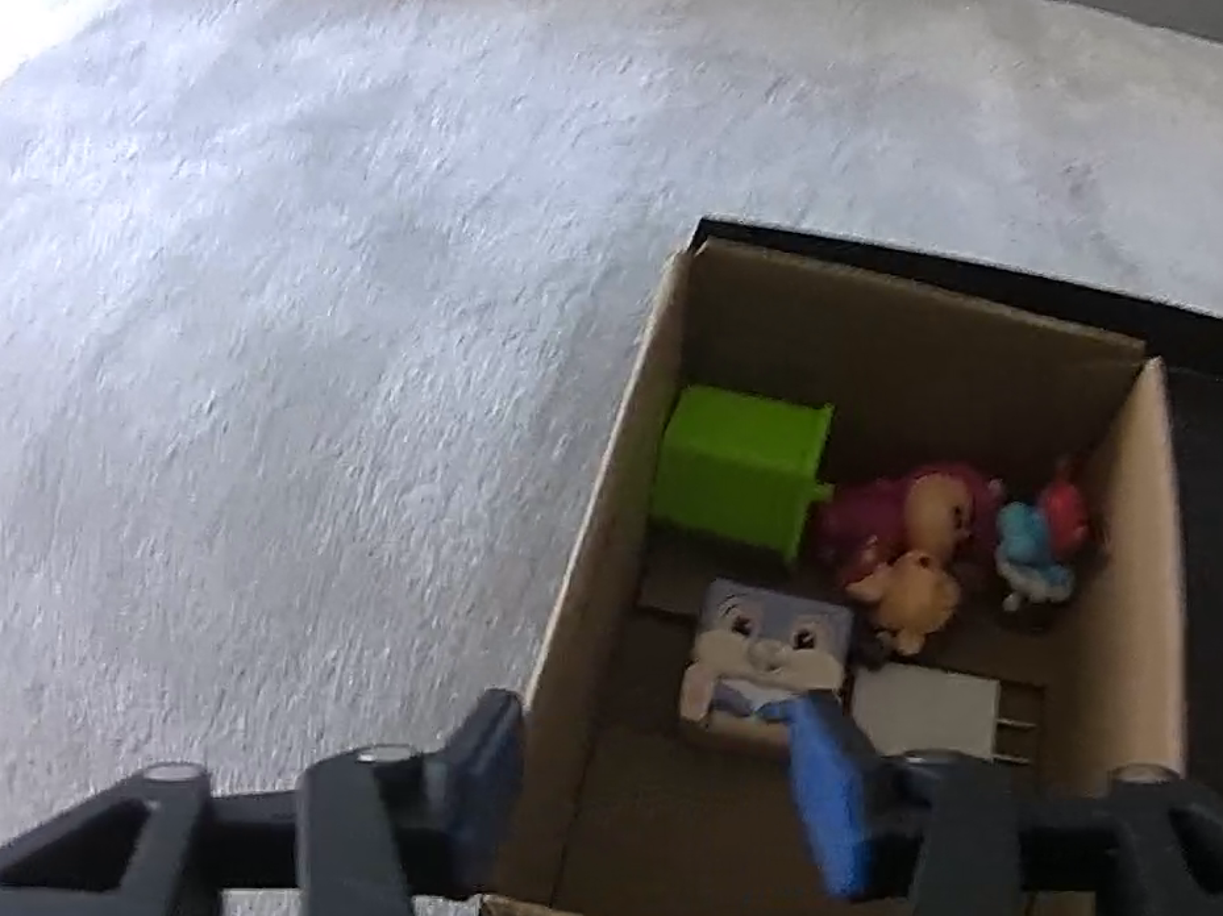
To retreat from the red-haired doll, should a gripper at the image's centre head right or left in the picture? left
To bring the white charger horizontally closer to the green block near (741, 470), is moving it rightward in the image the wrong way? yes
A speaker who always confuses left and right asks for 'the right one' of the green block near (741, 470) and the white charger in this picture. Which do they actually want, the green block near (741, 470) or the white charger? the green block
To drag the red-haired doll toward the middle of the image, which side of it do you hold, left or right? left
